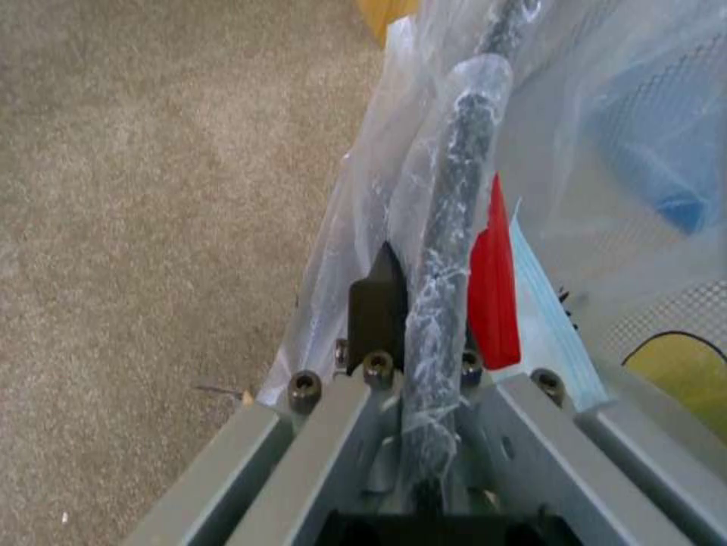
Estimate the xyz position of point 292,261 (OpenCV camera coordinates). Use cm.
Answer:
(-8.3, -1.3, 44.3)

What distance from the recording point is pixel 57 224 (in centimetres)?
37.0

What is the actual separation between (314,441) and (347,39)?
0.609m

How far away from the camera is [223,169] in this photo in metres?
0.451

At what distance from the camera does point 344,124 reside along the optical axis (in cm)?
53.9

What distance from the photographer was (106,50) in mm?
448

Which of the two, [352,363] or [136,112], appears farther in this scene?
[136,112]

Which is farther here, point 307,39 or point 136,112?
point 307,39

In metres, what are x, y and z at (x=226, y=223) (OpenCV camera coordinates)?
(-0.159, -0.046, 0.431)

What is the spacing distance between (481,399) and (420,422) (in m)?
0.017

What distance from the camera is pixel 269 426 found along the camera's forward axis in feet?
0.270

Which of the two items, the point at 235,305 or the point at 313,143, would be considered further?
the point at 313,143

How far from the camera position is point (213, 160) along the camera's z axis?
17.74 inches

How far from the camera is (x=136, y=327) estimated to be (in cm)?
36.5

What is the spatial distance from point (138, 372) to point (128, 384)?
0.011 metres

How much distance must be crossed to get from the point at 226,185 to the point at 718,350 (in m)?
0.447

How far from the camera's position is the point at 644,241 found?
208mm

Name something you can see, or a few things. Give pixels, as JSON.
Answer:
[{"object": "red cup", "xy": [492, 296]}]
